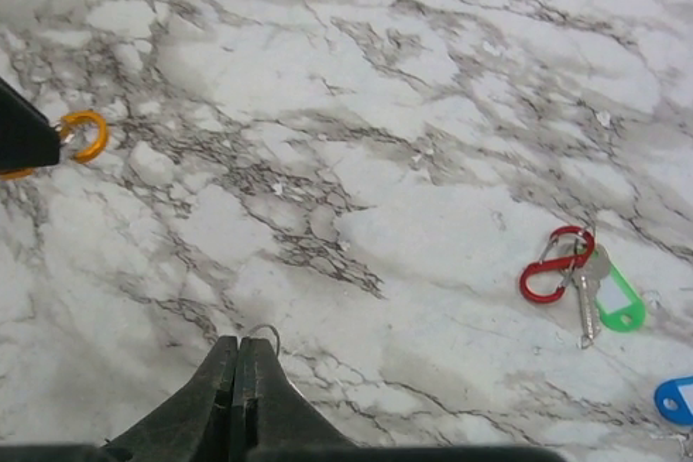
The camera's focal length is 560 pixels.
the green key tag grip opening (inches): 1.1
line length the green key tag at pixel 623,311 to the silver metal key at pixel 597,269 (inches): 1.0
